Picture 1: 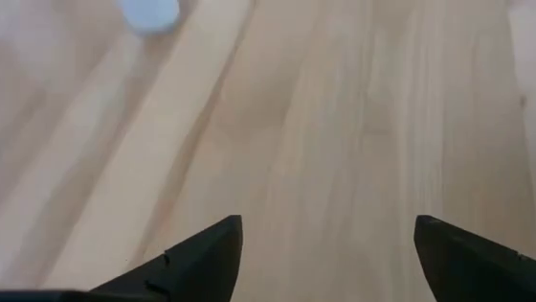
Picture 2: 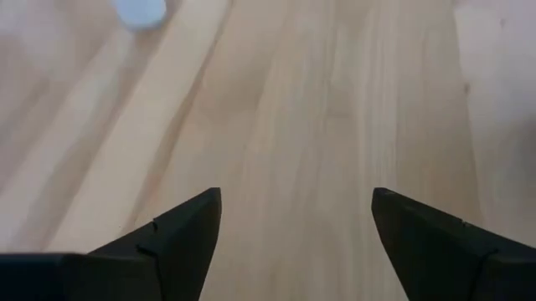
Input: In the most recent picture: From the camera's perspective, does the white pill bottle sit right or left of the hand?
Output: left
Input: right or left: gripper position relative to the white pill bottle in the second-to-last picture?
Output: right
